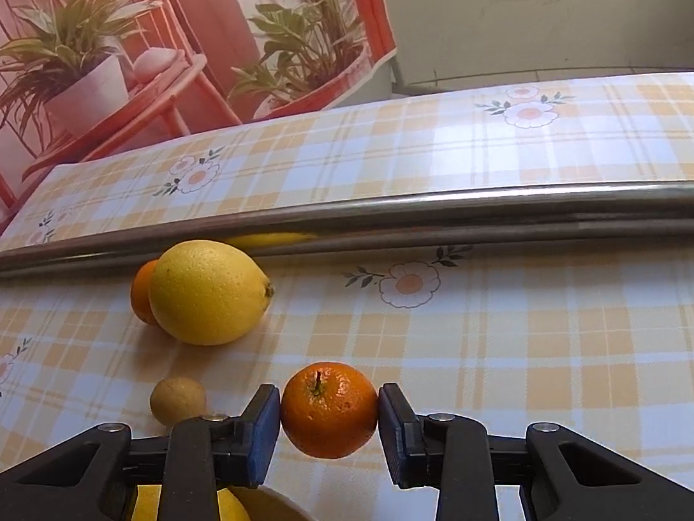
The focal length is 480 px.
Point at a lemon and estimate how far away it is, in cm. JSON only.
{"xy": [210, 292], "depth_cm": 22.2}
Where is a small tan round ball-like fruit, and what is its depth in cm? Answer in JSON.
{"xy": [178, 398], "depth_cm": 21.5}
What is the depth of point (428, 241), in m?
0.238
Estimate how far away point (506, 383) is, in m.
0.187
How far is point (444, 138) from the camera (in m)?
0.309
